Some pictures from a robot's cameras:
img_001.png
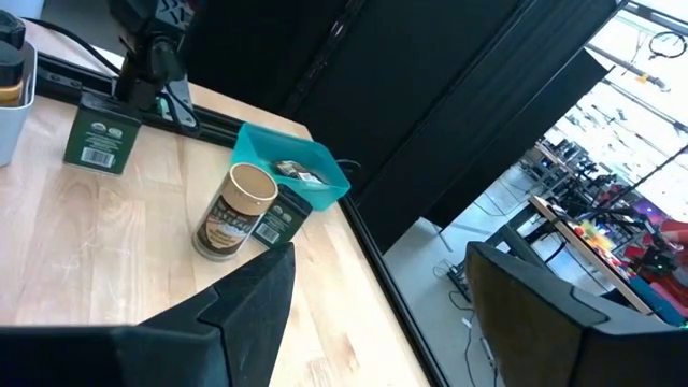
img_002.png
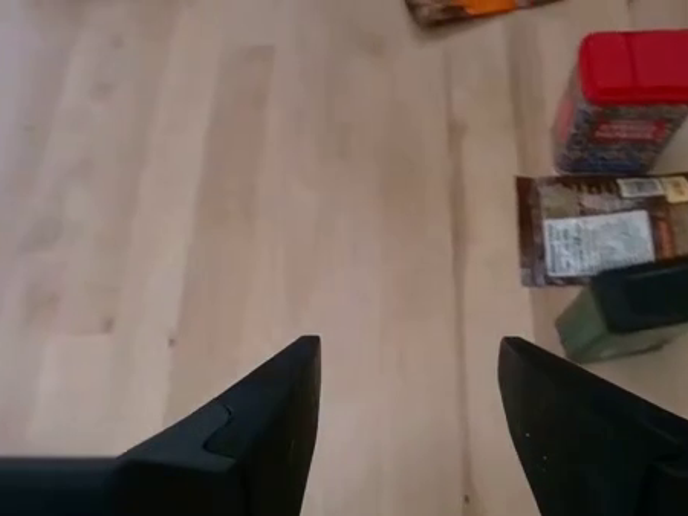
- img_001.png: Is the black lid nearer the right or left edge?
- Left
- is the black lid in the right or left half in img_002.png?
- Right
